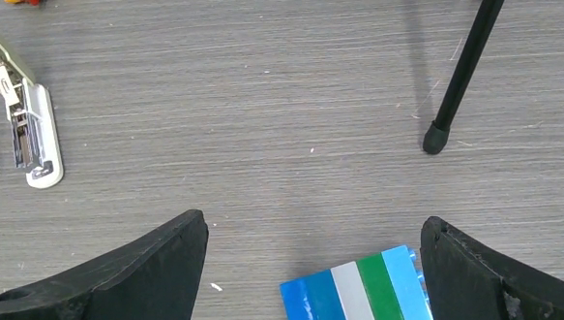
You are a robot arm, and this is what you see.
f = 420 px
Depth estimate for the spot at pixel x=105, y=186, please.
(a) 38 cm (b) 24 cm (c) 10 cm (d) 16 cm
a
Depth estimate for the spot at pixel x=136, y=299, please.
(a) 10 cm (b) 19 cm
a
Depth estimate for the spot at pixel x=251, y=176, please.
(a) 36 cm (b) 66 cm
a
